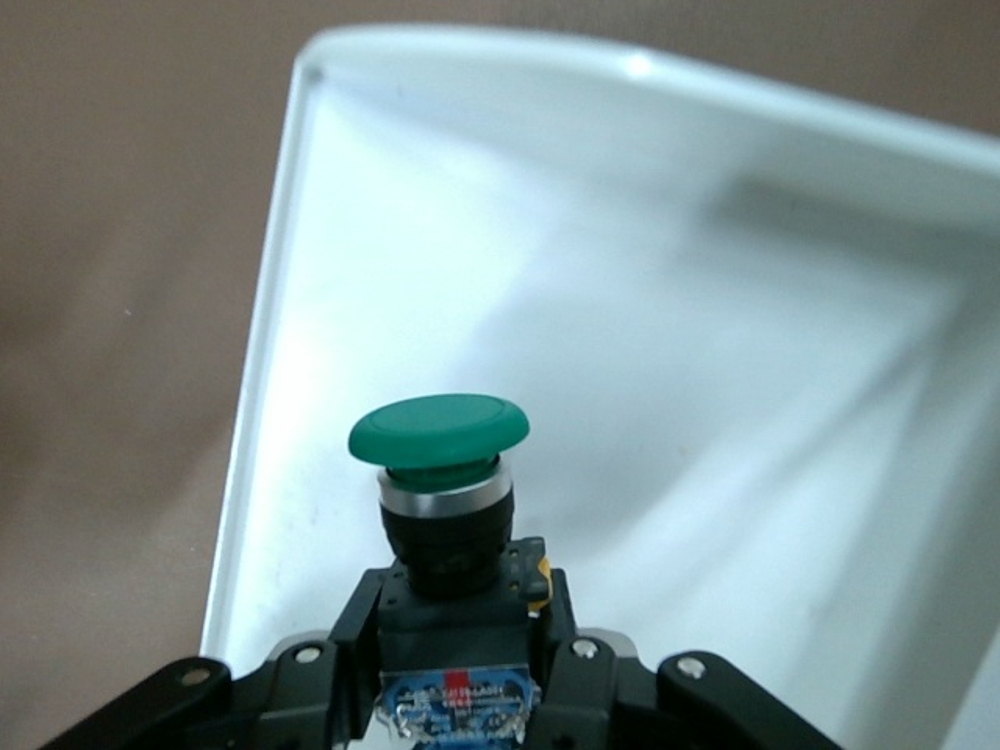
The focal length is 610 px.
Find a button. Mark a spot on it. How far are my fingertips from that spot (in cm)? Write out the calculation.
Where the fingertips would meet: pixel (463, 597), depth ≈ 16.4 cm
Button: pixel (438, 438), depth ≈ 12.6 cm
Forward = object depth - fingertip depth = 12.6 - 16.4 = -3.8 cm
Right of the fingertips ≈ -0.3 cm
Down from the fingertips ≈ -4.7 cm
Straight-line distance = √(forward² + right² + down²) = √((-3.8)² + (-0.3)² + (-4.7)²) = 6.1 cm
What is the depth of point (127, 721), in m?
0.10
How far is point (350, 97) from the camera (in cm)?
21.6
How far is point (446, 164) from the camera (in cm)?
21.5
